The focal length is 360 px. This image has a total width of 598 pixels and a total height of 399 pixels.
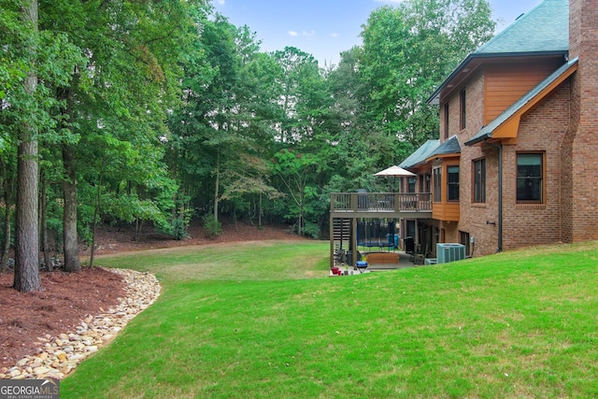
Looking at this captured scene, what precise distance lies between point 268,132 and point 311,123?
529cm

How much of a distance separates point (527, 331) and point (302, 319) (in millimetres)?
3284

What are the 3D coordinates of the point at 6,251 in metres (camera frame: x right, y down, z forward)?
(-8.89, 1.59, 10.81)

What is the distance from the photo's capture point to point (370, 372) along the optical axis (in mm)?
4102

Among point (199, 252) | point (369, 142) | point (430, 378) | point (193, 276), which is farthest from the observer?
point (369, 142)

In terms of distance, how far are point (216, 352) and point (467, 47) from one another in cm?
3198

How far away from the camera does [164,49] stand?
12398 millimetres

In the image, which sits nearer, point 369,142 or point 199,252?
point 199,252

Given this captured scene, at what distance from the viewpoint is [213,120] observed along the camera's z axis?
27.6 metres

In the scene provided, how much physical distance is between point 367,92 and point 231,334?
29.6m

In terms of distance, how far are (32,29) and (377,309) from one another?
808 cm

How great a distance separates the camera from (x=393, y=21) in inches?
1192

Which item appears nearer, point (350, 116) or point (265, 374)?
point (265, 374)

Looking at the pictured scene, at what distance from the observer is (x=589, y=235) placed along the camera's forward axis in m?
9.14

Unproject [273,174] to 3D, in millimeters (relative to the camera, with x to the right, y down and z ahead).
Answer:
(-2263, -2222, 31375)

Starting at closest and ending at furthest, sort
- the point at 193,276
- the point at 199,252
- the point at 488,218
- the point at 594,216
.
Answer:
the point at 594,216 < the point at 488,218 < the point at 193,276 < the point at 199,252

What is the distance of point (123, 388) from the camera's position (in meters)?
4.45

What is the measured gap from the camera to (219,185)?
92.4ft

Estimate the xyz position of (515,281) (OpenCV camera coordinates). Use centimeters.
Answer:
(394, 150, 650)

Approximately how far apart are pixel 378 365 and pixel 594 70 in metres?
9.81

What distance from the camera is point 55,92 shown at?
35.6 feet

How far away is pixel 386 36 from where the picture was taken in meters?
30.4

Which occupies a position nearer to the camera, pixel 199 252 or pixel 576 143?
pixel 576 143
